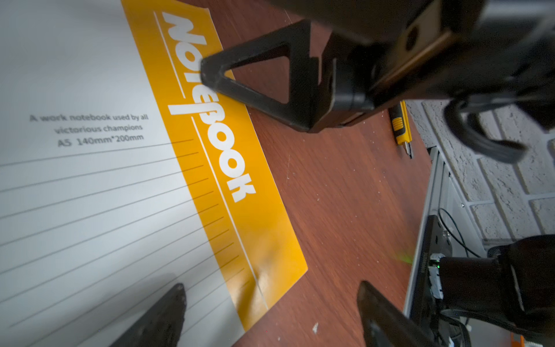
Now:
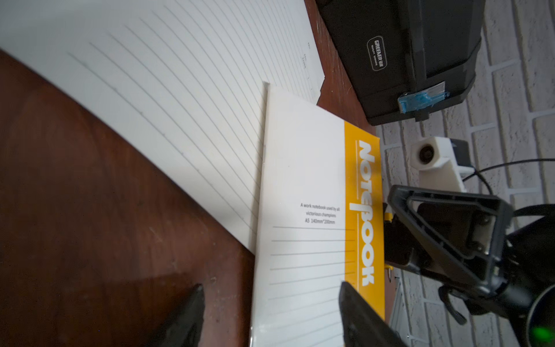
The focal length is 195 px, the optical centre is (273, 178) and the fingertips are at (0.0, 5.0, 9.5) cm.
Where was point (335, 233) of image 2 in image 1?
[151, 152]
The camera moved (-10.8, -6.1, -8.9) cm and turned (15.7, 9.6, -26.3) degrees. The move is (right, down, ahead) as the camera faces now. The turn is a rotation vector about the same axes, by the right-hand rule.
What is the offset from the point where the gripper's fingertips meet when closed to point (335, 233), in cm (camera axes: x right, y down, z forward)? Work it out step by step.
Same point in image 1: (151, 152)
Lens distortion: small
With the camera's turn undone = (151, 152) rotated by (-15.7, -9.6, 26.3) degrees = (122, 140)
Shift in x = 122 − 335 = -213 px
Pixels from centre = 122 − 273 = -151 px
Depth = (focal length × move right − pixels from centre × move ahead) / shift = (195 × (-10.8) − (-151) × (-8.9)) / (-213) = (-2106 − 1343.9) / (-213) = -3449.9 / (-213) = 16.2 cm
Right of the camera ≈ 5.2 cm
Down from the camera ≈ 4.3 cm
Offset = (right, down, depth) − fingertips = (5.2, 4.3, 16.2) − (0.0, 5.0, 9.5) = (5.2, -0.7, 6.7) cm
Between the fingers? no
